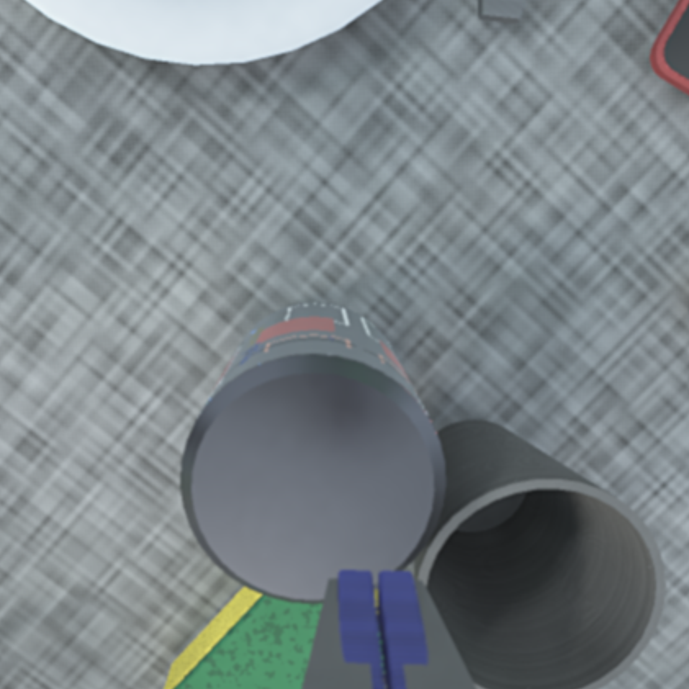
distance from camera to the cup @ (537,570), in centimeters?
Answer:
roughly 26.2 cm
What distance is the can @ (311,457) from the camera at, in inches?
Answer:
roughly 6.8 in
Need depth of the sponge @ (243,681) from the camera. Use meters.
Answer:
roughly 0.275 m
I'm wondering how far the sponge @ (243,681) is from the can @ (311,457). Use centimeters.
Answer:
roughly 15.6 cm
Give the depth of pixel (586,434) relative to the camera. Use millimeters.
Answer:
roughly 293 mm
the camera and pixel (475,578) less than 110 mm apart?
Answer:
nope
